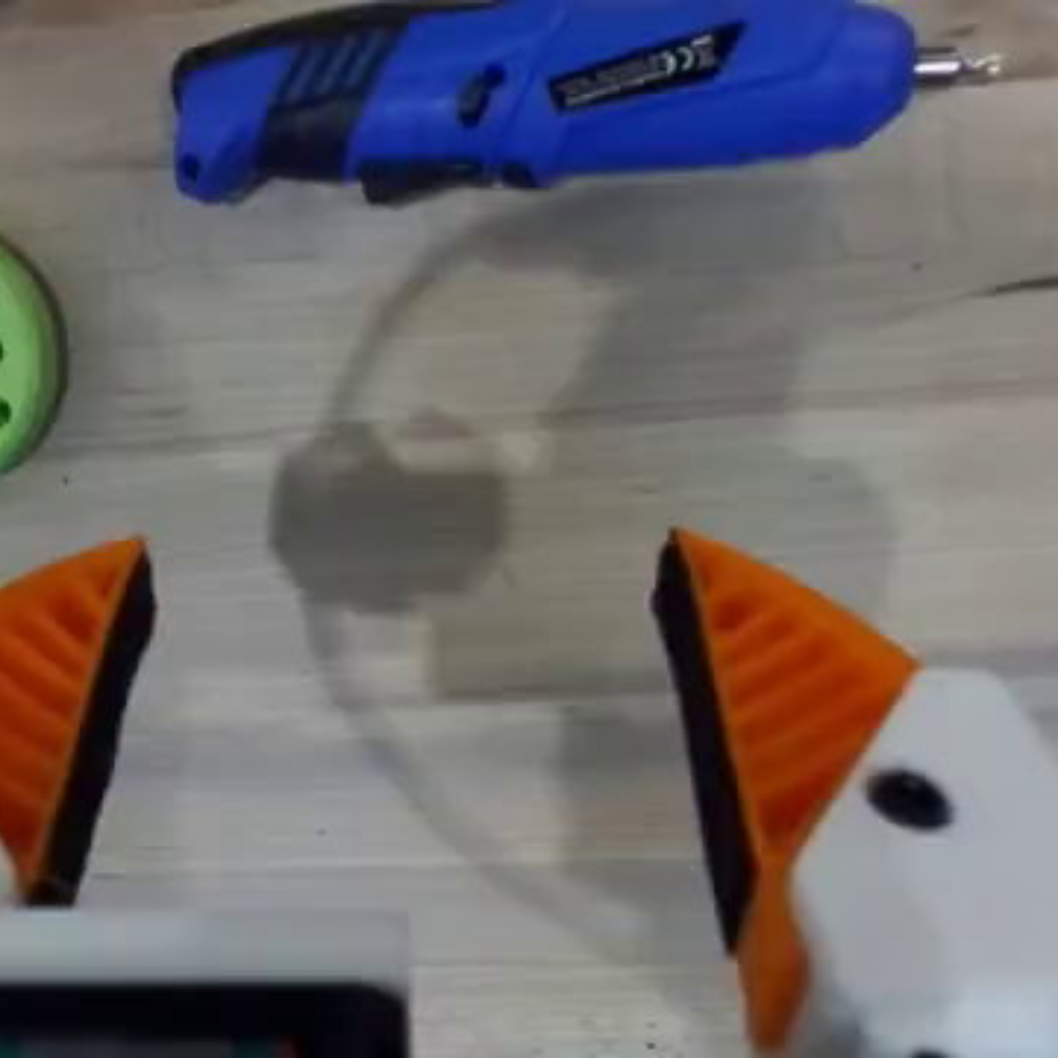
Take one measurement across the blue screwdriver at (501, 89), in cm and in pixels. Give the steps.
Real size: about 20.0 cm
Edge pixels: (174, 125), (916, 45)
Apparent size = sqrt((916 - 174)^2 + (125 - 45)^2) = 746 px
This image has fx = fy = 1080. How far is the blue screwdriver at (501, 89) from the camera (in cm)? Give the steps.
Depth = focal length * real size / apparent size = 1080 * 20.0 / 746 = 29.0 cm
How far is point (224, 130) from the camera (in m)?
0.304
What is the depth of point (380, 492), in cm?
35.0
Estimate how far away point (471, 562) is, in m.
0.350
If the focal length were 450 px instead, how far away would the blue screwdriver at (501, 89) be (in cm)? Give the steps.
Depth = focal length * real size / apparent size = 450 * 20.0 / 746 = 12.1 cm
